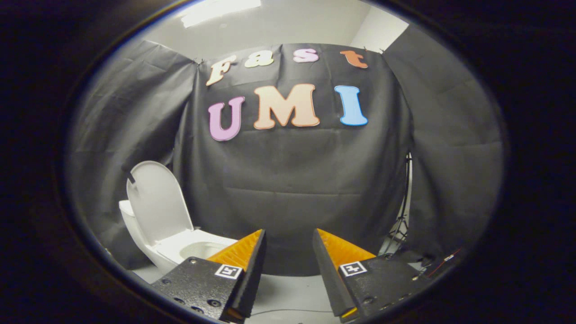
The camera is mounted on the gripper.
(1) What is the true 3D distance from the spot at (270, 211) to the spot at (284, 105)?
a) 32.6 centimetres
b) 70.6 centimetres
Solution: b
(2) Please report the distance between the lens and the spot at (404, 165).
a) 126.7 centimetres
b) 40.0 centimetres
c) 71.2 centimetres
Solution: c
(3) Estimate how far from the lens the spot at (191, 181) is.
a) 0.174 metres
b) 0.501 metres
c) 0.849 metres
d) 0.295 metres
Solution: c
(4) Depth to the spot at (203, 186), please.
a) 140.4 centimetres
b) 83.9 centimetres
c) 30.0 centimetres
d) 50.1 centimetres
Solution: b
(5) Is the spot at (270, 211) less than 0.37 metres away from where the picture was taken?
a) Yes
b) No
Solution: b
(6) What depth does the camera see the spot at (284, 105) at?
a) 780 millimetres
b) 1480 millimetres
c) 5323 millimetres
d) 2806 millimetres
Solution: a
